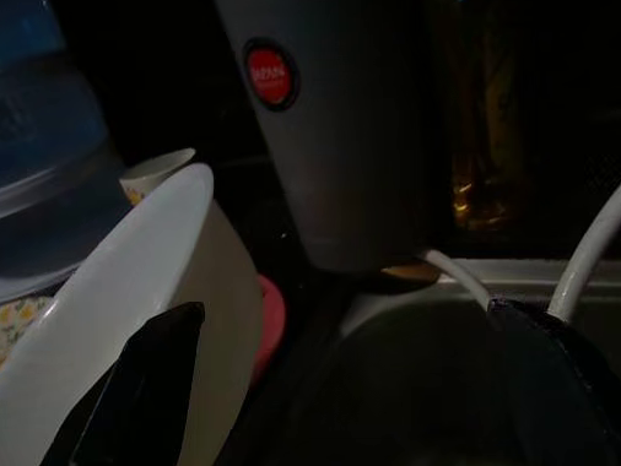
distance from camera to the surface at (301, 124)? About 32.3 centimeters.
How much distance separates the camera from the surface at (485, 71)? It's roughly 33.8 centimeters from the lens.
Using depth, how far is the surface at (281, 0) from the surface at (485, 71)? My estimate is 14.6 centimeters.
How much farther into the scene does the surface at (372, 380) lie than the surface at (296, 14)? Close to 8.1 centimeters.
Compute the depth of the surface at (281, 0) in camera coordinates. I'd say 29.1 centimeters.
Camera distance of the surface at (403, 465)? The camera is 40.3 centimeters from the surface at (403, 465).
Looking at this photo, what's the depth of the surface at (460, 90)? Roughly 33.6 centimeters from the viewpoint.
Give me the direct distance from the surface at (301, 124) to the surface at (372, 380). roughly 19.8 centimeters
